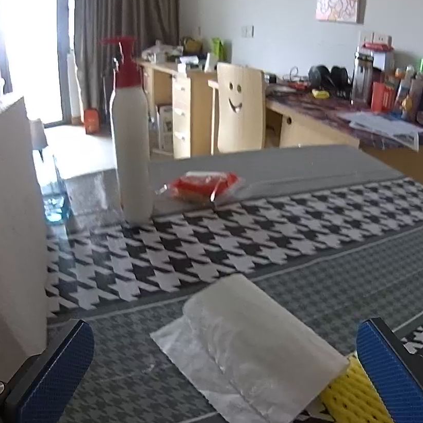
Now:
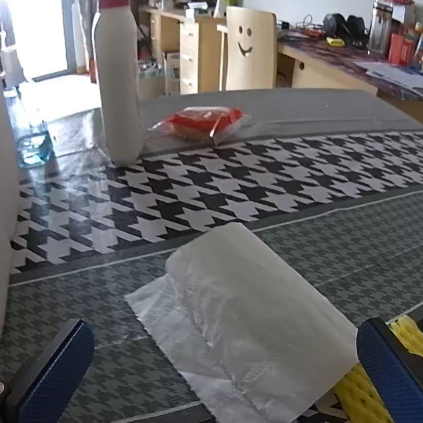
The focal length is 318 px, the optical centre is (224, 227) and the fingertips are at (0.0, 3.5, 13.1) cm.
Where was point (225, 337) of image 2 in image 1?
[234, 362]
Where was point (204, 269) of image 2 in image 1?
[214, 311]
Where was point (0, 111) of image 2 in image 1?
[32, 175]
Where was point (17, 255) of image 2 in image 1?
[51, 301]
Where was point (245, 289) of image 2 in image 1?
[247, 324]
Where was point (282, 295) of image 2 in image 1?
[276, 327]
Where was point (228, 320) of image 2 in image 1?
[235, 349]
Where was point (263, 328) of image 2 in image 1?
[263, 353]
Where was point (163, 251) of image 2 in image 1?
[179, 298]
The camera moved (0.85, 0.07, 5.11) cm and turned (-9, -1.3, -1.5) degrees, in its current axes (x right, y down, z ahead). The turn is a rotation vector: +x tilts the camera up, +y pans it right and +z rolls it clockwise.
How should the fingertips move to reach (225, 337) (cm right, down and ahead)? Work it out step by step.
In image 1: (234, 362)
Lens distortion: too large to triangulate
Estimated depth ≈ 15.3 cm
Right of the camera ≈ 0.1 cm
Down from the camera ≈ 5.5 cm
From the fingertips = (right, down, depth) − fingertips = (0.1, 5.5, 15.3) − (0.0, 3.5, 13.1) = (0.1, 2.0, 2.2) cm
Between the fingers? no
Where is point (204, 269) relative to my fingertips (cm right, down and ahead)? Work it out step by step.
In image 1: (214, 311)
Lens distortion: small
Without the rotation = (214, 311) rotated by (9, 1.3, 1.5) degrees = (220, 259)
Disparity in x = 220 − 204 = 16 px
Pixels from centre = 220 − 224 = -4 px
Depth = (focal length × move right − pixels from centre × move ahead) / disparity = (318 × 0.85 − (-4) × 5.11) / 16 = (270.3 − (-20.44)) / 16 = 290.74 / 16 = 18.2 cm
Right of the camera = (x − centre x) × depth / focal length = (204 − 224) × 18.2 / 318 = -1.1 cm
Down from the camera = (y − centre y) × depth / focal length = (269 − 227) × 18.2 / 318 = 2.4 cm
From the fingertips = (right, down, depth) − fingertips = (-1.1, 2.4, 18.2) − (0.0, 3.5, 13.1) = (-1.1, -1.1, 5.1) cm
Between the fingers? no
